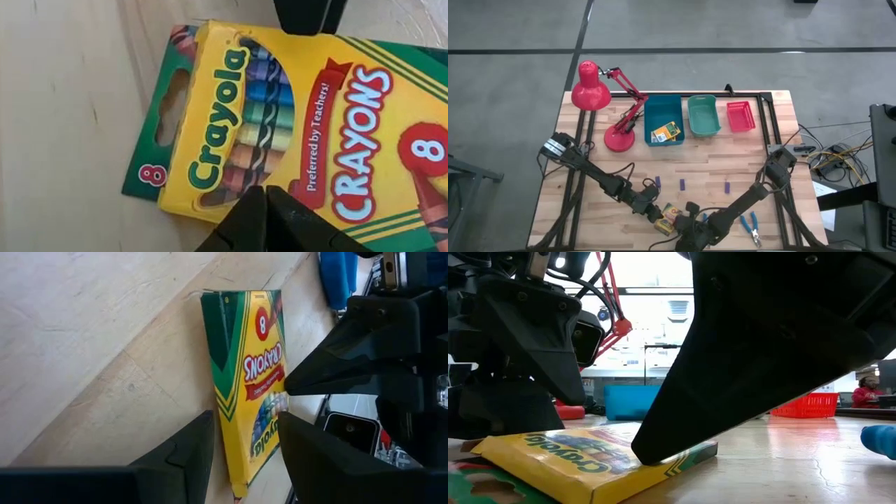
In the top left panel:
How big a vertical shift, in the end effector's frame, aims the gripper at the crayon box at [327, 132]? Moving 2.0 cm up aligns it.
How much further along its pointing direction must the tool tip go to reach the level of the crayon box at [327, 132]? 1.4 cm ahead.
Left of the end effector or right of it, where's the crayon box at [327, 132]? Confirmed: right.
